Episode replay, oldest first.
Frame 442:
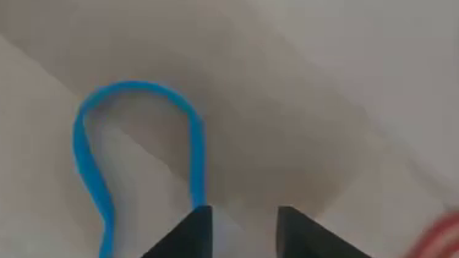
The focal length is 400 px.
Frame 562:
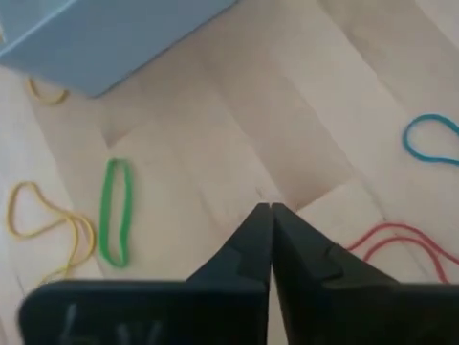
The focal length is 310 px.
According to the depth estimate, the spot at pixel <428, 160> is 18.3 cm from the camera.
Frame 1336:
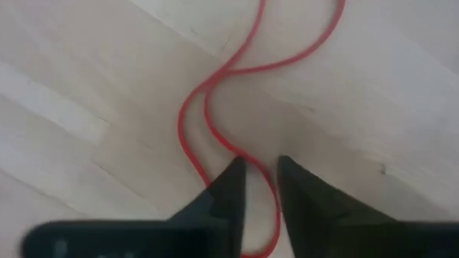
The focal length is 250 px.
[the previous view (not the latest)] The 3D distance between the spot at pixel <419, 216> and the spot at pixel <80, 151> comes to 24.2 cm.
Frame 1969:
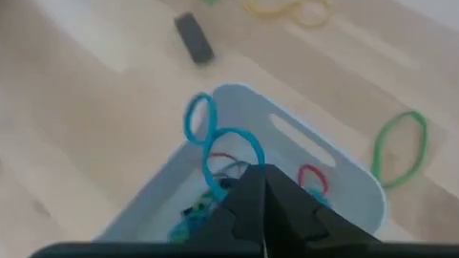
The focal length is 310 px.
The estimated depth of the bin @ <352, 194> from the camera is 21.3 cm.
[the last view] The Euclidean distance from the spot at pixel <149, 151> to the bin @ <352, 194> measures 18.1 cm.
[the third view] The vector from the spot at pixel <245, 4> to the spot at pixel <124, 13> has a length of 3.3 cm.
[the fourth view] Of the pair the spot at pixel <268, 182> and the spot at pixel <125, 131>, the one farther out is the spot at pixel <125, 131>.
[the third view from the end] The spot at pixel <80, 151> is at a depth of 24.6 cm.
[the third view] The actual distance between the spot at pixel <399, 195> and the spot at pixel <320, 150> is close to 3.2 cm.
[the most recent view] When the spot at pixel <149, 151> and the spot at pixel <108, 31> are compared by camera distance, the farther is the spot at pixel <108, 31>.
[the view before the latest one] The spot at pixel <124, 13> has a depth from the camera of 6.6 cm.
